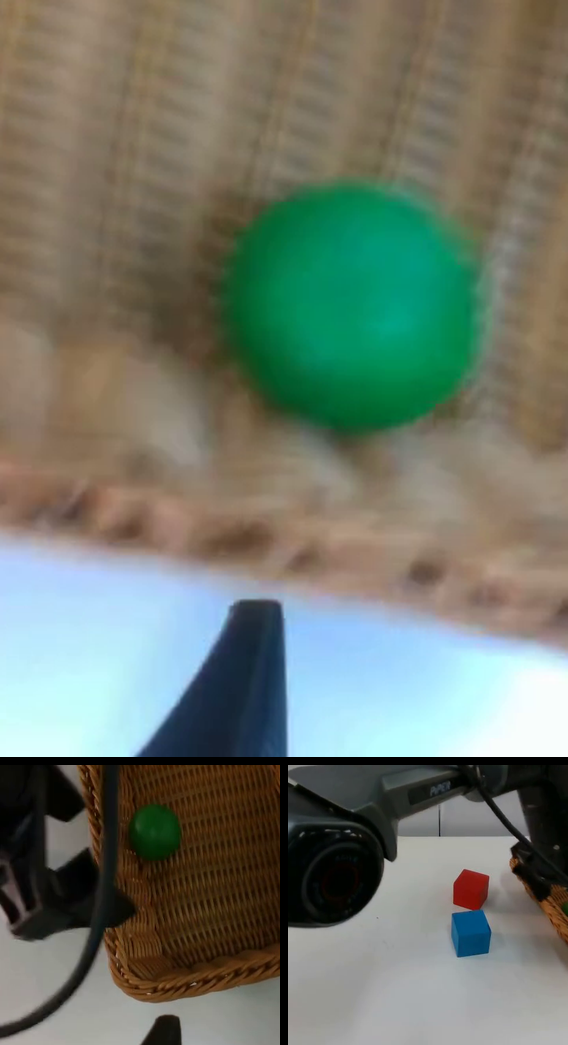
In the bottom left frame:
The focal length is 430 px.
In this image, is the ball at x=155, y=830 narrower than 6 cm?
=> Yes.
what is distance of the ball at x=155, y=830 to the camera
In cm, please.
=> 34.1 cm.
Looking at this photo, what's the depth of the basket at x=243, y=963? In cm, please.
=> 29.2 cm.
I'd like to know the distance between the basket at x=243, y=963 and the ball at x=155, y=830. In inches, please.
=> 5.1 in.
